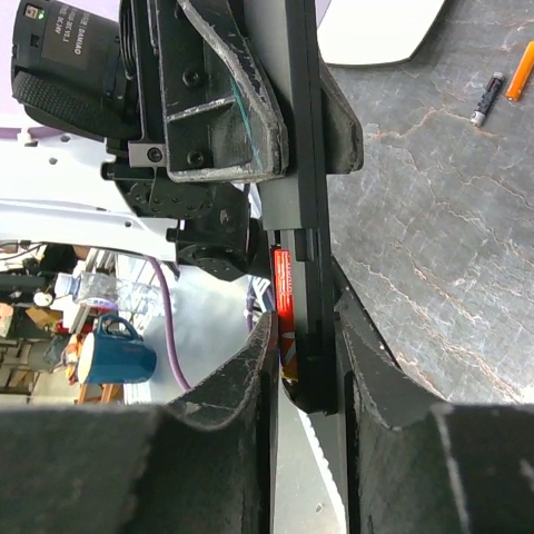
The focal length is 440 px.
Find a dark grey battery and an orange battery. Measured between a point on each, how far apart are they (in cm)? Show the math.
Dark grey battery: at (495, 83), depth: about 34.2 cm
Orange battery: at (520, 78), depth: about 32.4 cm
Offset in the image plane: about 1.1 cm
Depth offset = 34.2 - 32.4 = 1.8 cm
Total distance = sqrt(offset in the image plane^2 + depth offset^2) = sqrt(1.1^2 + 1.8^2) = 2.1 cm
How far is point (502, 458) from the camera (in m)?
0.033
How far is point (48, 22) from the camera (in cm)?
21.5
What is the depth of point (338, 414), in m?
0.130
